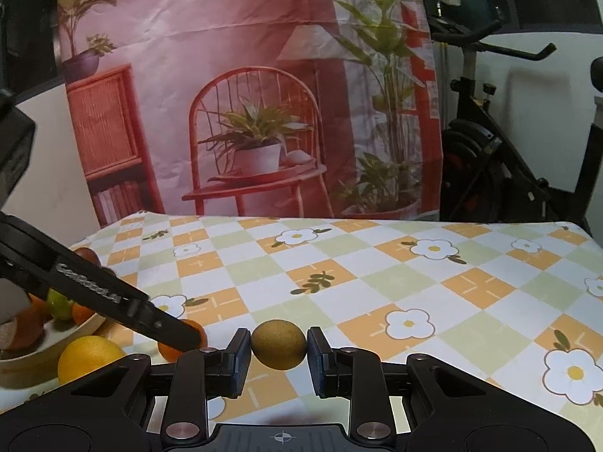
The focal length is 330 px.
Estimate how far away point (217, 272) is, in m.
0.373
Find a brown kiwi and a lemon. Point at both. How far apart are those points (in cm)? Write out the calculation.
Brown kiwi: pixel (279, 343), depth ~ 13.8 cm
Lemon: pixel (89, 358), depth ~ 17.5 cm
Gap across the image ~ 12.3 cm
Depth gap = 17.5 - 13.8 = 3.7 cm
Distance = sqrt(gap across the image**2 + depth gap**2) = sqrt(12.3**2 + 3.7**2) = 12.8 cm
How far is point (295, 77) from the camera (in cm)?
87.8
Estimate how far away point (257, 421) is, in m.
0.177
